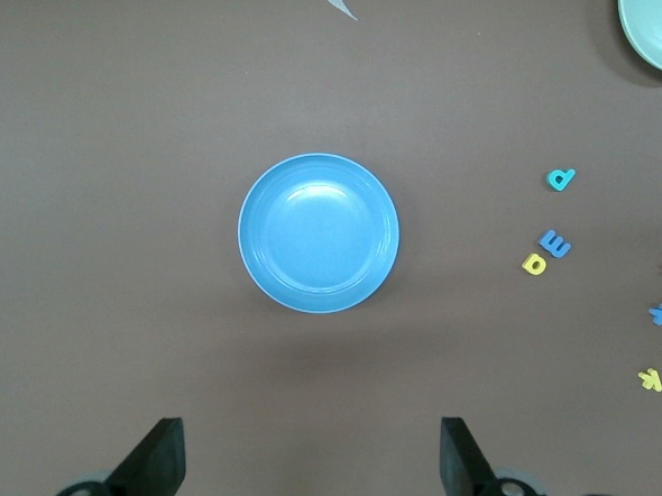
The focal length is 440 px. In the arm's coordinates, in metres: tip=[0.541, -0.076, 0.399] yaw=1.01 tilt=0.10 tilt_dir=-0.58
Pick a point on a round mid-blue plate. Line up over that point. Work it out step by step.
Round mid-blue plate: pixel (319, 232)
Going straight down, the gripper lands at: (333, 253)
Offset right in the picture: about -0.018 m
Offset up in the picture: about 0.027 m
Picture right, in the arm's axes = (cos(yaw), sin(yaw)) = (cos(1.01), sin(1.01)) = (0.532, 0.847)
Picture up, in the arm's axes = (-sin(yaw), cos(yaw)) = (-0.847, 0.532)
Move = offset right * picture right + offset up * picture up = -0.018 * (0.532, 0.847) + 0.027 * (-0.847, 0.532) = (-0.032, -0.001) m
Goal = tip + move = (0.541, -0.076) + (-0.032, -0.001) = (0.509, -0.077) m
Distance to move = sqrt((-0.032)^2 + (-0.001)^2) = 0.032 m
Lined up before the move (within 0.02 m)? 0.032 >= 0.02, so no
